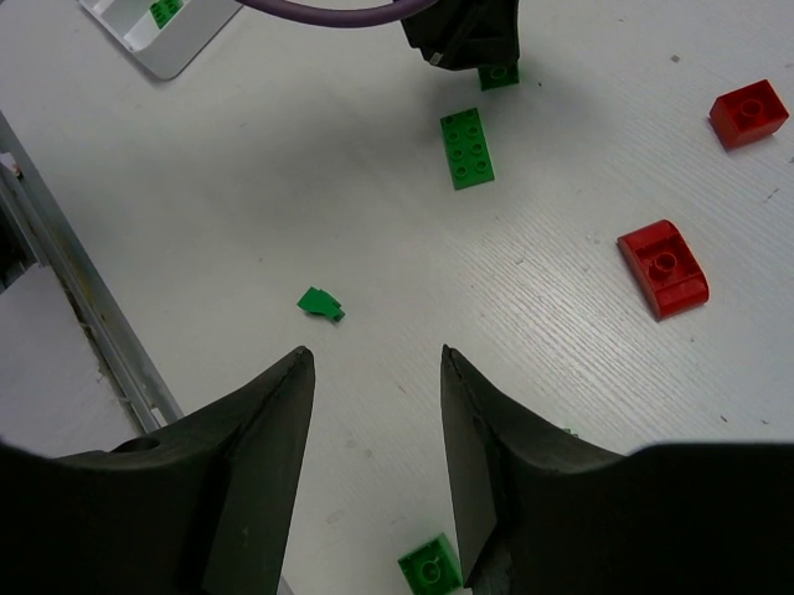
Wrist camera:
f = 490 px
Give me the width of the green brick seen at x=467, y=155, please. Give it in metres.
approximately 0.031 m
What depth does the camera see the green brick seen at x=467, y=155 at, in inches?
approximately 15.2 in
